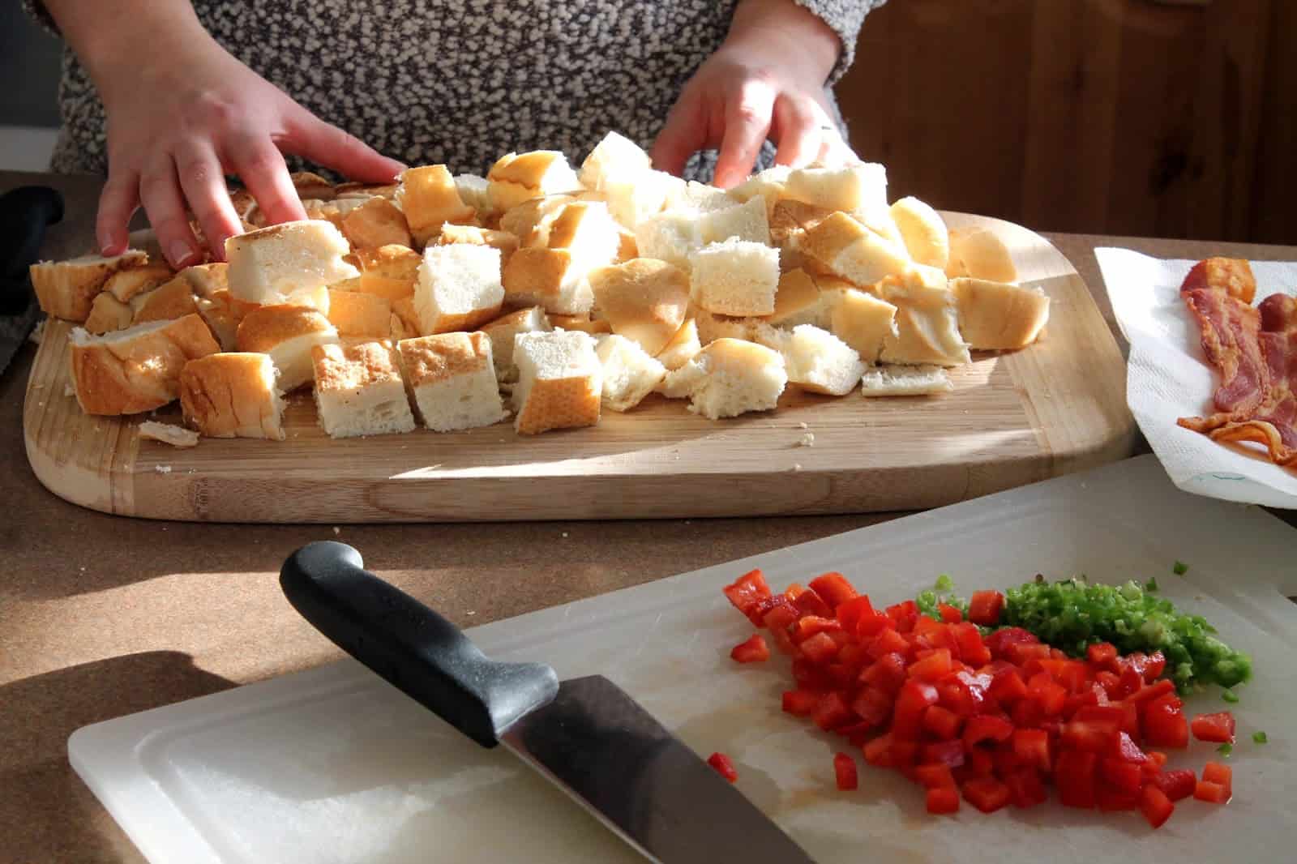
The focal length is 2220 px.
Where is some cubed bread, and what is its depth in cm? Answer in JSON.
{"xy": [135, 365], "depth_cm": 84.5}
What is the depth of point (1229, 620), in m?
0.75
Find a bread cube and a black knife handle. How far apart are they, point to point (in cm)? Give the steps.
Bread cube: pixel (451, 380), depth ~ 84.1 cm
Black knife handle: pixel (412, 643), depth ~ 67.6 cm
Difference across the image ~ 8.3 cm
Depth difference = 84.1 - 67.6 = 16.5 cm
Total distance = sqrt(difference across the image**2 + depth difference**2) = sqrt(8.3**2 + 16.5**2) = 18.5 cm
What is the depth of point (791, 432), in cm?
84.7
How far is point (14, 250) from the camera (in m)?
0.96
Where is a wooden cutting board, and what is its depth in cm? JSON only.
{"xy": [631, 446], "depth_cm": 83.7}
